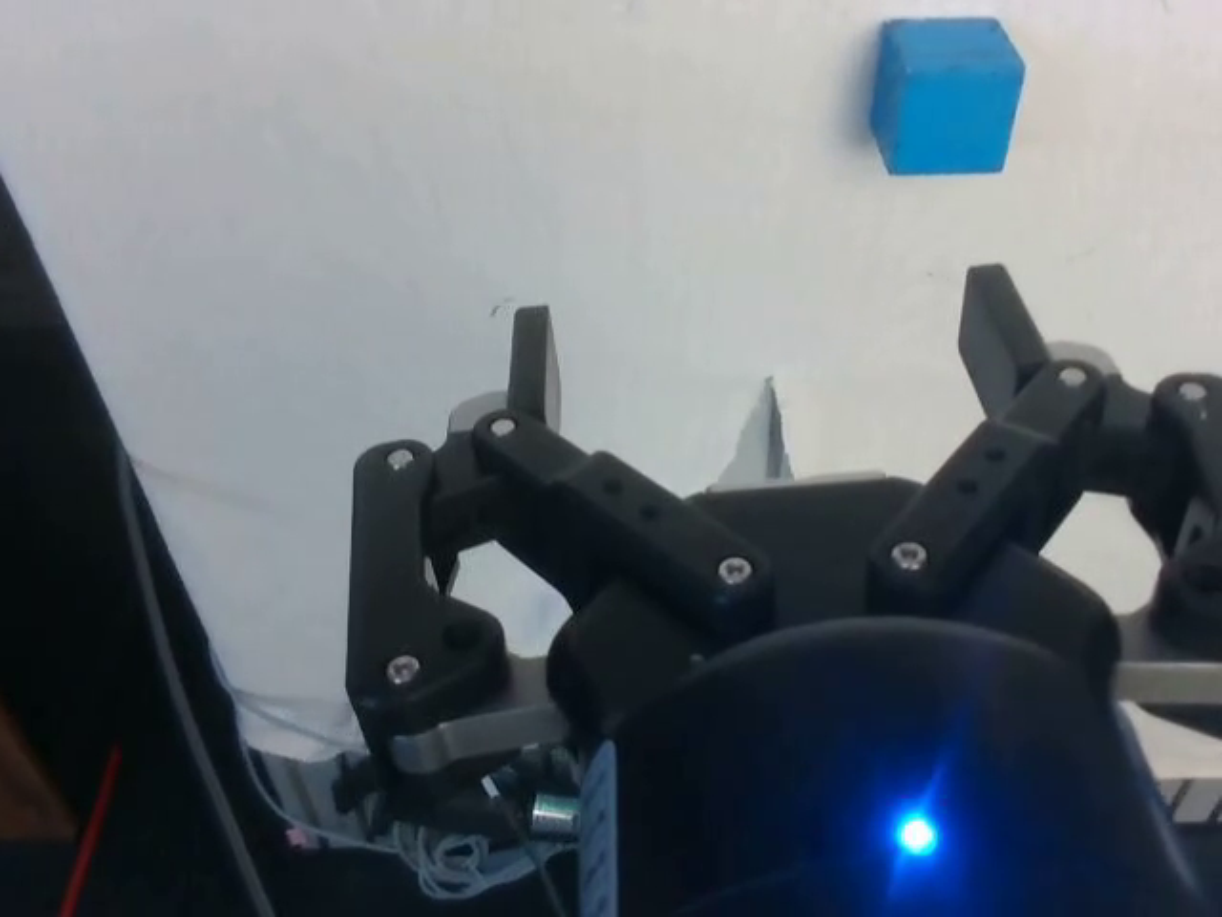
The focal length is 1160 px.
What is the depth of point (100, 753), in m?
1.235
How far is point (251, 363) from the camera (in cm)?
63.9
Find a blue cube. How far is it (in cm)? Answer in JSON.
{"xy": [946, 96], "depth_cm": 48.2}
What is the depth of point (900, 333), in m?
0.629
